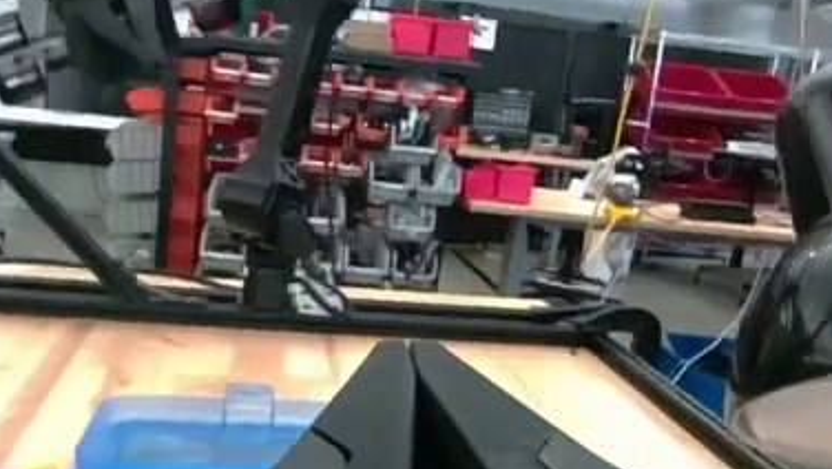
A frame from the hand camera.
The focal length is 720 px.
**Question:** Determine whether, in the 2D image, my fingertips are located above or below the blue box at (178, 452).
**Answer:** above

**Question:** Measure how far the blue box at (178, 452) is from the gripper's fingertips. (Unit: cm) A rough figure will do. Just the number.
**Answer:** 38

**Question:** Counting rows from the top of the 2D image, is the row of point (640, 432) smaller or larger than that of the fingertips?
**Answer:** larger

